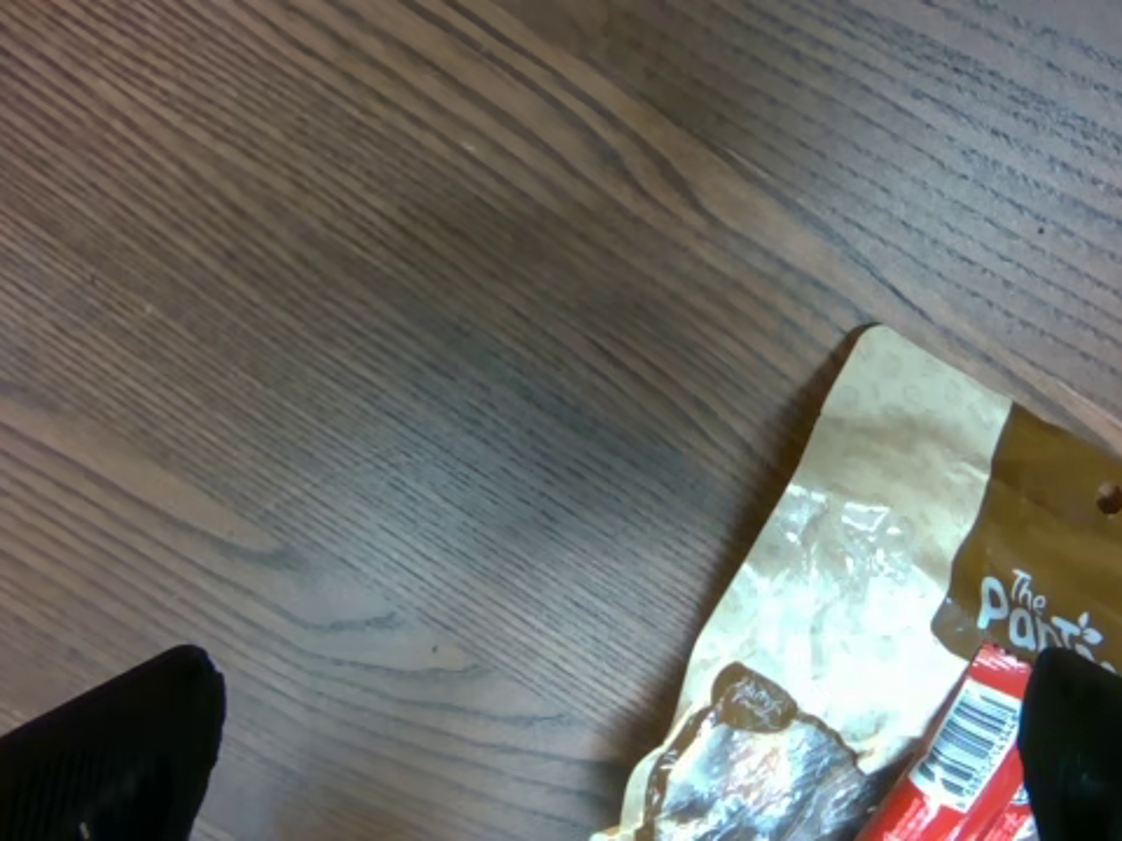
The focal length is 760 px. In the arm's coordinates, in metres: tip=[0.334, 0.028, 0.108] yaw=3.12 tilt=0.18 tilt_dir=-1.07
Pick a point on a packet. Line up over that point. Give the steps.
Packet: pixel (964, 533)
Where the gripper would land: (648, 424)
Gap right in the image ≈ 0.079 m
Gap up in the image ≈ -0.019 m
Image right, in the arm's axes = (cos(yaw), sin(yaw)) = (cos(3.12), sin(3.12)) = (-1.000, 0.022)
Image up, in the arm's axes = (-sin(yaw), cos(yaw)) = (-0.022, -1.000)
Move = gap right × image right + gap up × image up = 0.079 × (-1.000, 0.022) + (-0.019) × (-0.022, -1.000) = (-0.079, 0.021) m
Goal = tip + move = (0.334, 0.028) + (-0.079, 0.021) = (0.255, 0.049) m
Distance to move = √((-0.079)² + 0.021²) = 0.082 m
Lined up already (within 0.02 m)? 0.082 ≥ 0.02, so no
